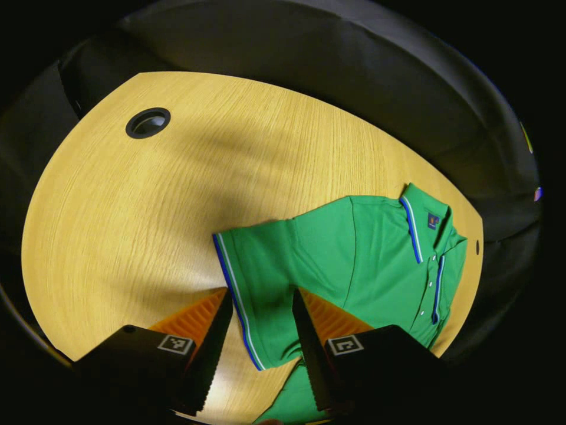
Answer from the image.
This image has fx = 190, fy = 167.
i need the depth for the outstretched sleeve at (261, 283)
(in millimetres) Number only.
141
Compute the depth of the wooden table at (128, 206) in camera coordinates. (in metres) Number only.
0.123
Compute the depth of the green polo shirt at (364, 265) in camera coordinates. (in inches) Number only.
6.8
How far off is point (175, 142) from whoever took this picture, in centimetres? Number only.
15.5
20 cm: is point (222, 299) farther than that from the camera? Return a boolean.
false
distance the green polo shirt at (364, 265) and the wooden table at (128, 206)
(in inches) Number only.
9.2
